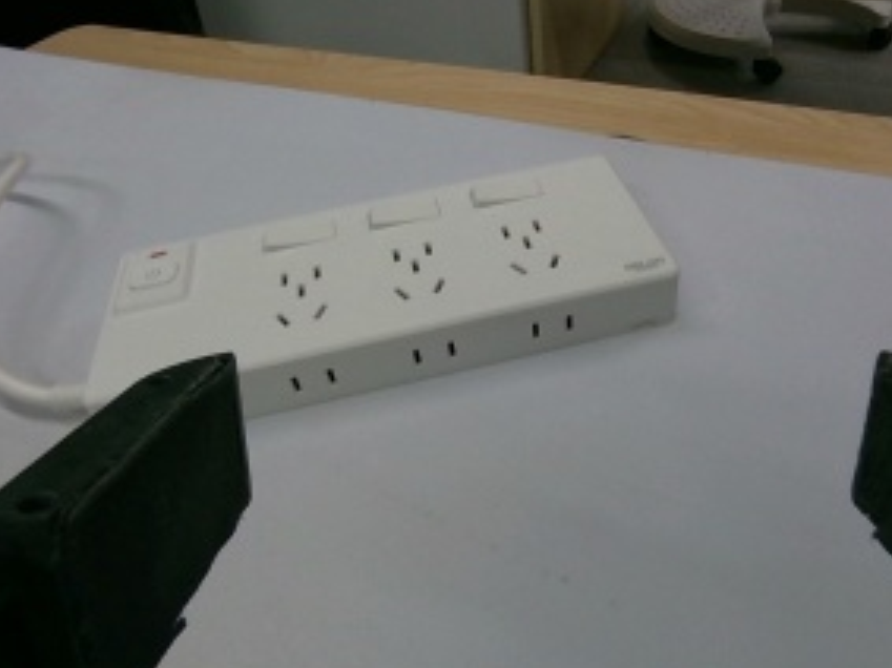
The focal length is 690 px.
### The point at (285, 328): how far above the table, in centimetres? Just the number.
2.5

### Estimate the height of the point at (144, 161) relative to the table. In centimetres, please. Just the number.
0.0

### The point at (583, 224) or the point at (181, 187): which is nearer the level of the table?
point at (181, 187)

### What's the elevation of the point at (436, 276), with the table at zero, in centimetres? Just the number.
2.5

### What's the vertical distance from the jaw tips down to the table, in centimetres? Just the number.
10.4

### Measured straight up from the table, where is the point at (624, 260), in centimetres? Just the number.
2.4

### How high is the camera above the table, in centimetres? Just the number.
18.9

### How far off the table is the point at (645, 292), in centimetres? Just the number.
1.8

